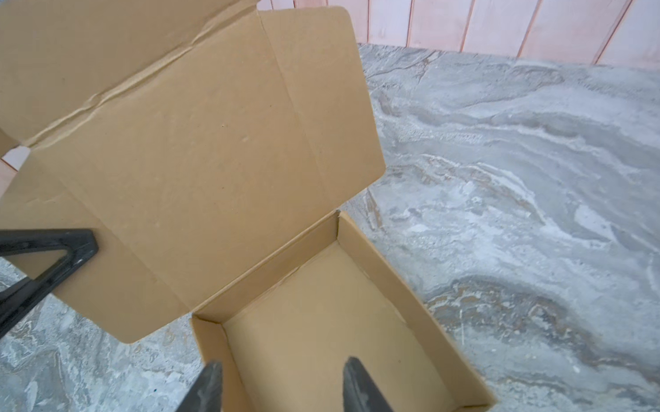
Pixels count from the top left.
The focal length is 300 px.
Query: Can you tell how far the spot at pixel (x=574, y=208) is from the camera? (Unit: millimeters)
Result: About 313mm.
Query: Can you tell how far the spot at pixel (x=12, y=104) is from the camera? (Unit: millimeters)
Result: About 116mm.
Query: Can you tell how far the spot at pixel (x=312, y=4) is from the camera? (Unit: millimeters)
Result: About 509mm.
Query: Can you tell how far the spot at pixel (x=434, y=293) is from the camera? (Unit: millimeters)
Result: About 283mm.
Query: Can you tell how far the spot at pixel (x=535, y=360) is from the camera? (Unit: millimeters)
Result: About 250mm.
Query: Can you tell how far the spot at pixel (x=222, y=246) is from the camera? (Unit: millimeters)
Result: About 206mm.
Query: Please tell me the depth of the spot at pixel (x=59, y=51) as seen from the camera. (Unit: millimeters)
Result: About 118mm.
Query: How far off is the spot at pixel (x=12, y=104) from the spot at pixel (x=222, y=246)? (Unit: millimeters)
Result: About 135mm.
